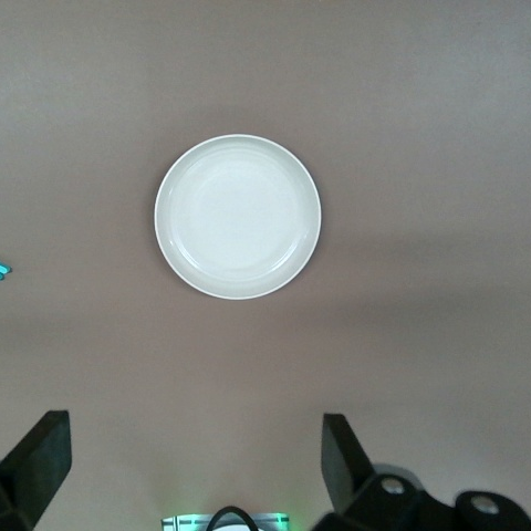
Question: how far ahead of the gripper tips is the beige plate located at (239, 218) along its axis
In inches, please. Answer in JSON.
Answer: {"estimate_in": 14.8}

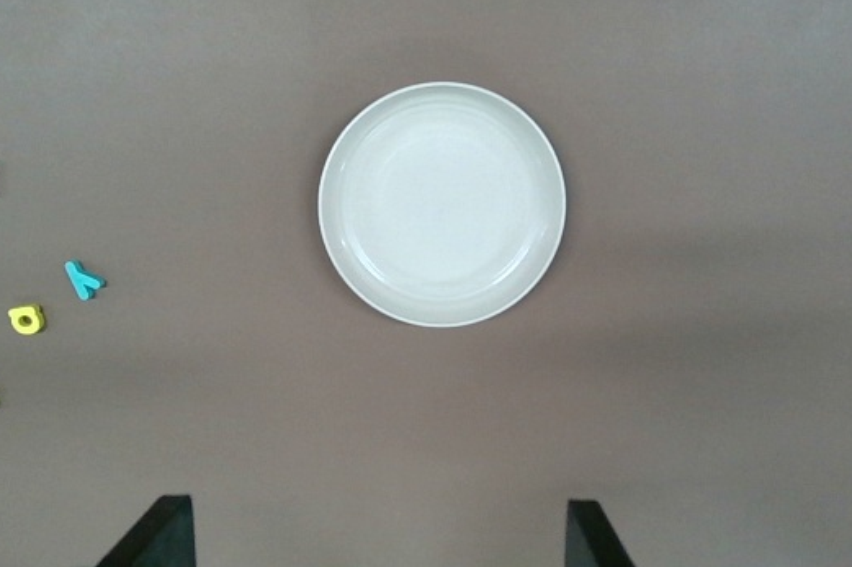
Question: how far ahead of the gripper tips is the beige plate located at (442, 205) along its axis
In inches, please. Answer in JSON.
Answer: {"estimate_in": 14.7}

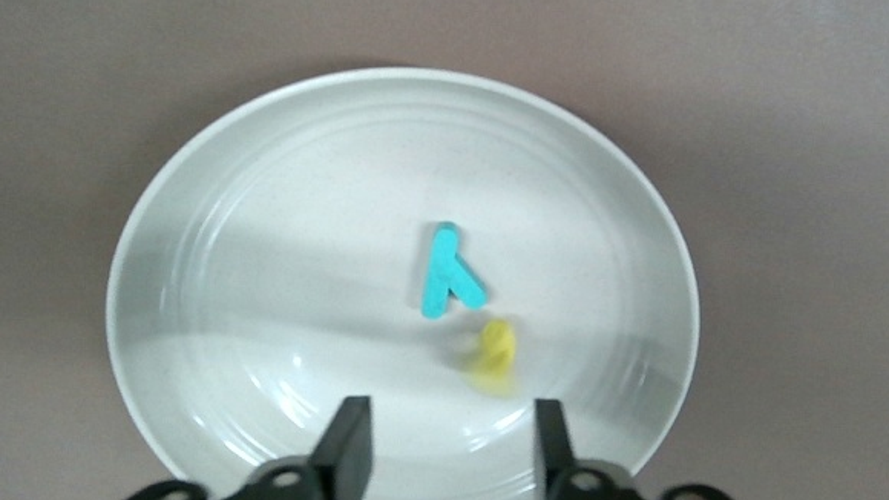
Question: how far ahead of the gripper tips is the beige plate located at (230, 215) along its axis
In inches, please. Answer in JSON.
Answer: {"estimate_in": 1.5}

